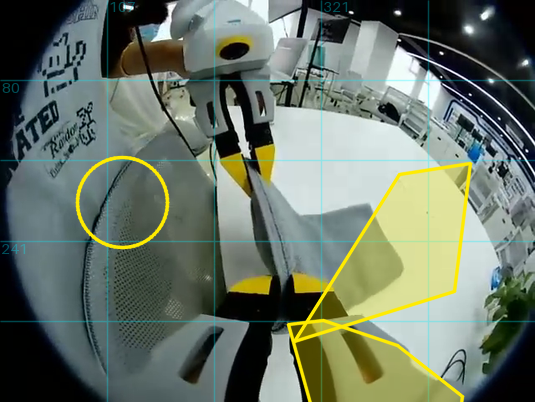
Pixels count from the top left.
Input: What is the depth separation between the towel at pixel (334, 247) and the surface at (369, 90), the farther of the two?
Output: 2689 millimeters
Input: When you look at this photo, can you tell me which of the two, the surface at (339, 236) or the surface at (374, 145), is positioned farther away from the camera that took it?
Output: The surface at (374, 145)
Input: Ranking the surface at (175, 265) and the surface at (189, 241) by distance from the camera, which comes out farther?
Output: The surface at (189, 241)
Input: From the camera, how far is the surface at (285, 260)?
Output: 123 millimeters
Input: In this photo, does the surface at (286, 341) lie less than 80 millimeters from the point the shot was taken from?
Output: No
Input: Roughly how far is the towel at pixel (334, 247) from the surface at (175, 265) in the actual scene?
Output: 264 millimeters
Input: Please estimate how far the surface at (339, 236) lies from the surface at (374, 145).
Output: 534 millimeters
